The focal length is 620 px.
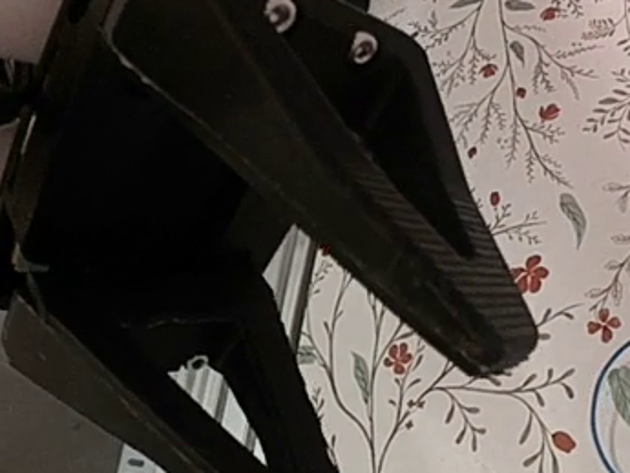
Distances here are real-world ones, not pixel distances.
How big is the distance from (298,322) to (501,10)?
243 millimetres

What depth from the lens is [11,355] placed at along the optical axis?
0.122 meters

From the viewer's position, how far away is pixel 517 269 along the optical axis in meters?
0.290

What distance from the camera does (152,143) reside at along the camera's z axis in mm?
118

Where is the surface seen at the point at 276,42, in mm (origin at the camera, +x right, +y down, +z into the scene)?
(-6, -28, 88)

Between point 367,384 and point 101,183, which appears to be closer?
point 101,183

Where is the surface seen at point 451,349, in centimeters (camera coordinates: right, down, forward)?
(1.8, 1.4, 7.7)

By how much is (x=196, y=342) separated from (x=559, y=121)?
255 mm

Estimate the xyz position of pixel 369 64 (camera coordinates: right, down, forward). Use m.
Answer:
(0.010, -0.033, 0.117)

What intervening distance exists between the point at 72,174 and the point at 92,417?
0.154ft

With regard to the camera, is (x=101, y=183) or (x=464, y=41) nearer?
(x=101, y=183)

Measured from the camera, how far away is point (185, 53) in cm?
8.8

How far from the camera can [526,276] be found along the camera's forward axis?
0.939 ft

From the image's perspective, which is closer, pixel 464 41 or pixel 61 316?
pixel 61 316

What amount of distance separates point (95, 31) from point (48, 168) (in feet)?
0.089

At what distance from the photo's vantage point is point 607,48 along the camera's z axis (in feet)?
1.048

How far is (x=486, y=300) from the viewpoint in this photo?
0.266 ft

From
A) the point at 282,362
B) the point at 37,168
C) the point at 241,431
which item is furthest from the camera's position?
the point at 241,431

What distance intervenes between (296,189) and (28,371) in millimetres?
77

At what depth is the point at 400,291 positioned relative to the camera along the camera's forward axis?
0.079m

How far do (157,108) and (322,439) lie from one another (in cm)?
7.3

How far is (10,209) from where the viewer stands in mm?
121

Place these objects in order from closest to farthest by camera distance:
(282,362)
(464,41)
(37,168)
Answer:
1. (37,168)
2. (282,362)
3. (464,41)
